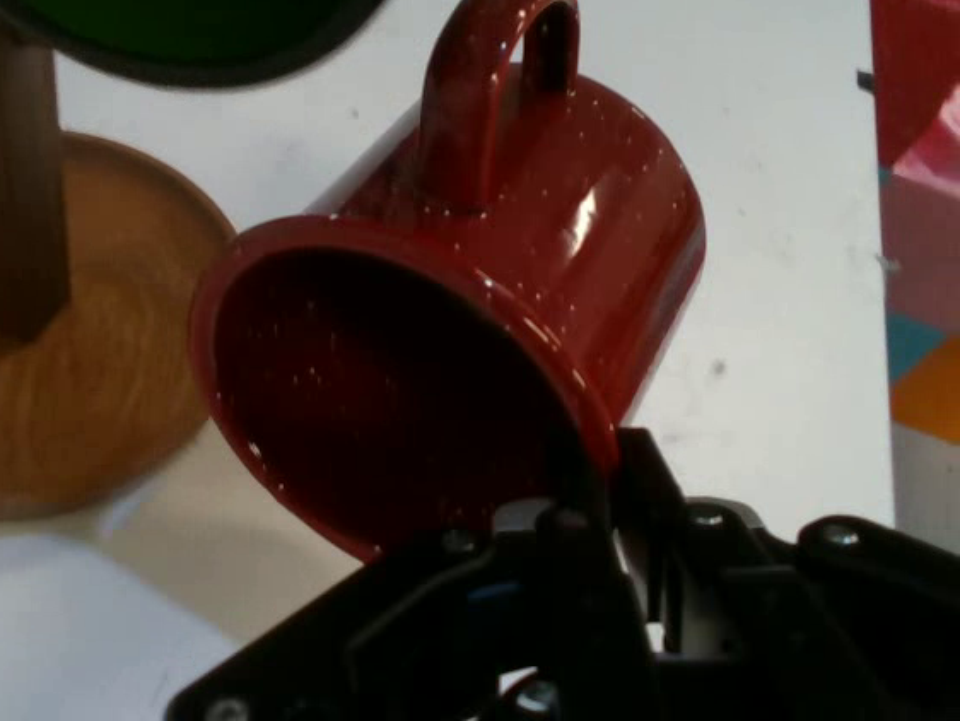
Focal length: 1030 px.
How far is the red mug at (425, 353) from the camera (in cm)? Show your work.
True size: about 10.9 cm
Endpoints: (284, 502), (648, 119)
Size in the image = sqrt((648 - 284)^2 + (502 - 119)^2) = 528 px
Distance from the camera = focal length * true size / size in the image = 1030 * 10.9 / 528 = 21.3 cm
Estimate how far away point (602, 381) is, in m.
0.172
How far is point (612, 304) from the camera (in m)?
0.180
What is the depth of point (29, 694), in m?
0.285
